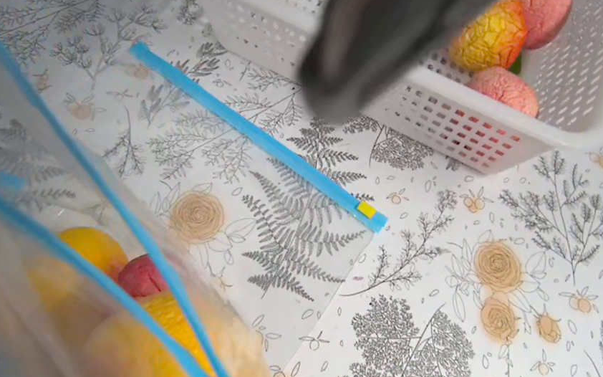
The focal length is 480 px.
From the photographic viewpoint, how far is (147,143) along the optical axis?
39.0 cm

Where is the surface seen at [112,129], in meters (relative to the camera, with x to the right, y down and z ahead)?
(-0.151, -0.044, 0.393)

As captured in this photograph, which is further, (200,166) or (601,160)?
(601,160)

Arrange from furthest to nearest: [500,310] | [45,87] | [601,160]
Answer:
[601,160] > [45,87] > [500,310]

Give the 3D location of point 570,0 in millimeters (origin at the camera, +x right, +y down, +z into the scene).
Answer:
(242, -157, 437)

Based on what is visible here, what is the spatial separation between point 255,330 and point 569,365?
229 millimetres

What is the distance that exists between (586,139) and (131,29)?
375mm

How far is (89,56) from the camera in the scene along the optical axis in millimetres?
424

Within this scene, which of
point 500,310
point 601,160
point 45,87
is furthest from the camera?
point 601,160

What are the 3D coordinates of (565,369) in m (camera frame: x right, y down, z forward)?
(0.191, 0.123, 0.341)

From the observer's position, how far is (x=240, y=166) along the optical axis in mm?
391

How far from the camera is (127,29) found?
443mm

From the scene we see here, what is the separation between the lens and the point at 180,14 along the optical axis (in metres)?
0.459

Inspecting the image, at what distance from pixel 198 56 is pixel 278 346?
0.251 metres

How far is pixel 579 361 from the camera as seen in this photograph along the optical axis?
346 millimetres

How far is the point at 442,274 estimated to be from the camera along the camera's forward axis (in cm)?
36.7

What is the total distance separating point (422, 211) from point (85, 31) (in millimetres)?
328

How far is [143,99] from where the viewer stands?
0.411 m

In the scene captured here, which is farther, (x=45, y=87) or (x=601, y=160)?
(x=601, y=160)

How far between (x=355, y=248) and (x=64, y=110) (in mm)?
256

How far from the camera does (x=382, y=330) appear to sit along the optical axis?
13.41 inches

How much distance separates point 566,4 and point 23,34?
0.477 meters
